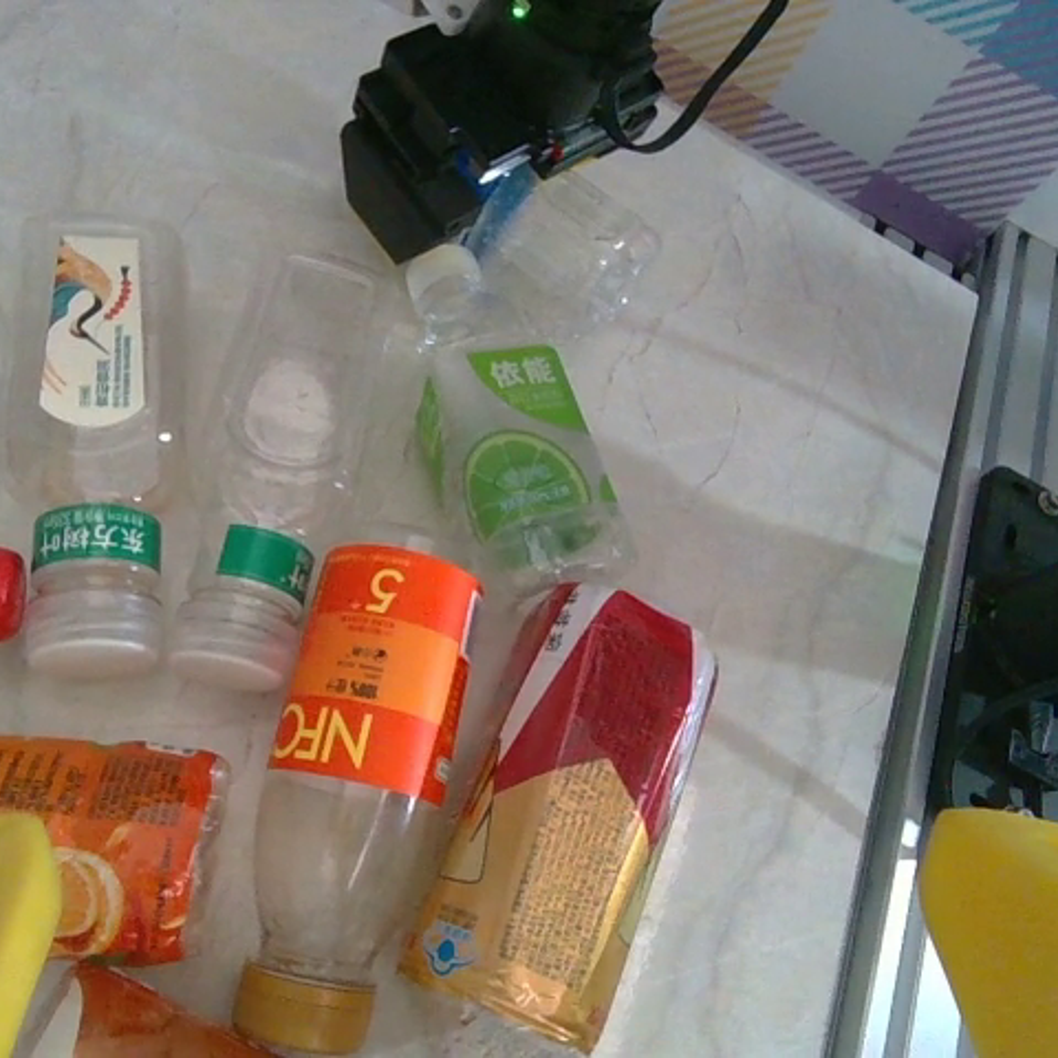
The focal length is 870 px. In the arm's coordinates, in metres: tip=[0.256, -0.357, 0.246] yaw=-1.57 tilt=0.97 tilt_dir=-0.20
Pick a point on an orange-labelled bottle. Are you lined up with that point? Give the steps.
Orange-labelled bottle: pixel (373, 728)
Spot straight below the gripper: (314, 940)
Offset right in the picture ≈ 0.010 m
Offset up in the picture ≈ 0.057 m
Picture right, in the arm's axes = (cos(yaw), sin(yaw)) = (cos(-1.57), sin(-1.57)) = (0.001, -1.000)
Picture up, in the arm's axes = (-sin(yaw), cos(yaw)) = (1.000, 0.001)
Move = offset right · picture right + offset up · picture up = 0.010 · (0.001, -1.000) + 0.057 · (1.000, 0.001) = (0.057, -0.010) m
Target = tip + move = (0.256, -0.357) + (0.057, -0.010) = (0.313, -0.367) m
Distance to move = √(0.057² + (-0.010)²) = 0.058 m
Lined up (within 0.02 m)? 0.058 ≥ 0.02, so no
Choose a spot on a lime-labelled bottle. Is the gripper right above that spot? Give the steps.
Lime-labelled bottle: pixel (516, 452)
Spot straight below the gripper: (314, 940)
Offset right in the picture ≈ 0.058 m
Offset up in the picture ≈ 0.162 m
Picture right, in the arm's axes = (cos(yaw), sin(yaw)) = (cos(-1.57), sin(-1.57)) = (0.001, -1.000)
Picture up, in the arm's axes = (-sin(yaw), cos(yaw)) = (1.000, 0.001)
Move = offset right · picture right + offset up · picture up = 0.058 · (0.001, -1.000) + 0.162 · (1.000, 0.001) = (0.162, -0.058) m
Target = tip + move = (0.256, -0.357) + (0.162, -0.058) = (0.418, -0.415) m
Distance to move = √(0.162² + (-0.058)²) = 0.172 m
Lined up (within 0.02 m)? 0.172 ≥ 0.02, so no
